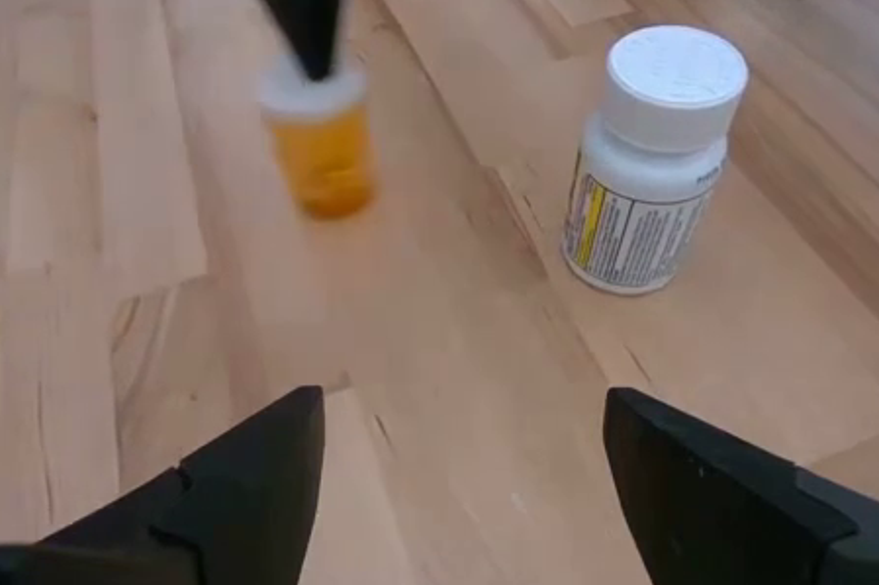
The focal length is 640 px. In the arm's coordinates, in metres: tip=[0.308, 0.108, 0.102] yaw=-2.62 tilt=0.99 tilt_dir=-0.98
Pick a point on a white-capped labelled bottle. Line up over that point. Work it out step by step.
White-capped labelled bottle: pixel (647, 157)
Spot straight below the gripper: (483, 575)
Error right in the image ≈ 0.062 m
Error up in the image ≈ 0.113 m
Image right, in the arm's axes = (cos(yaw), sin(yaw)) = (cos(-2.62), sin(-2.62)) = (-0.867, -0.498)
Image up, in the arm's axes = (-sin(yaw), cos(yaw)) = (0.498, -0.867)
Move = error right × image right + error up × image up = 0.062 × (-0.867, -0.498) + 0.113 × (0.498, -0.867) = (0.003, -0.129) m
New position = tip + move = (0.308, 0.108) + (0.003, -0.129) = (0.311, -0.021) m
Length of the move = √(0.003² + (-0.129)²) = 0.129 m
Lined up before the move (within 0.02 m)? 0.129 ≥ 0.02, so no
